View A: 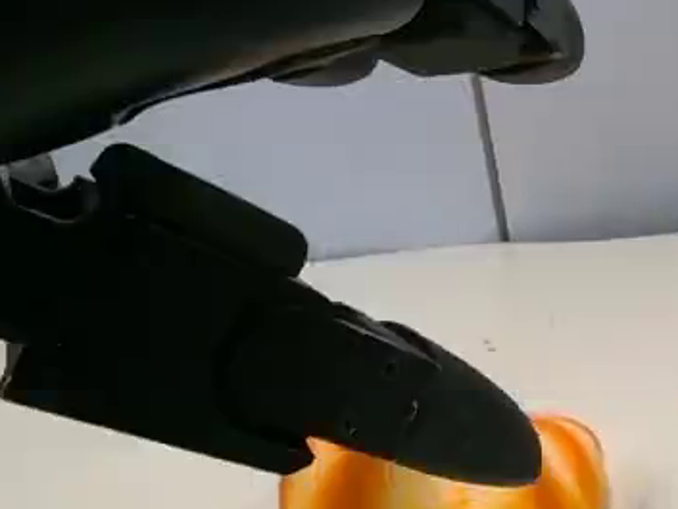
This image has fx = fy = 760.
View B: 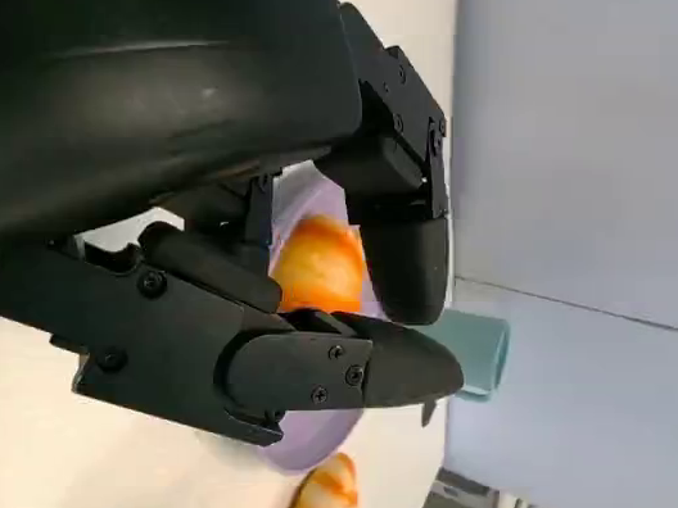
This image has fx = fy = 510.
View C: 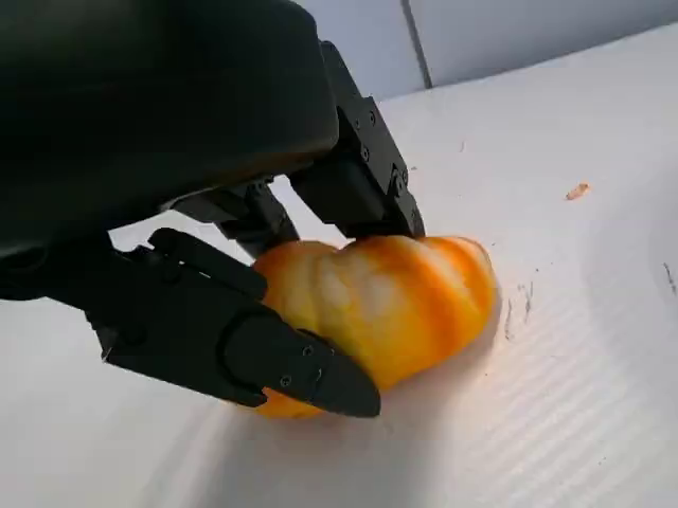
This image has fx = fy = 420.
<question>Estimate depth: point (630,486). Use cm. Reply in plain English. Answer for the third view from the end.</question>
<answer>25.5 cm, roughly.</answer>
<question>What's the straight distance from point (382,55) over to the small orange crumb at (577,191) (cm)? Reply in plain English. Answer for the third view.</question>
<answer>Best guess: 31.1 cm.</answer>
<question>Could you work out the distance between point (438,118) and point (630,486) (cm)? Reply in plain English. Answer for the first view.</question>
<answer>35.0 cm</answer>
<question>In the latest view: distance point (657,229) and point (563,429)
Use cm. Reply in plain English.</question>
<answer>About 9.3 cm.</answer>
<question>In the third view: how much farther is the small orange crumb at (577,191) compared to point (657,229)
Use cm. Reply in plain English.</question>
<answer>I'd say 3.9 cm.</answer>
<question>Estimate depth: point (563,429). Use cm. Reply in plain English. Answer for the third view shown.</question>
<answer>Roughly 11.1 cm.</answer>
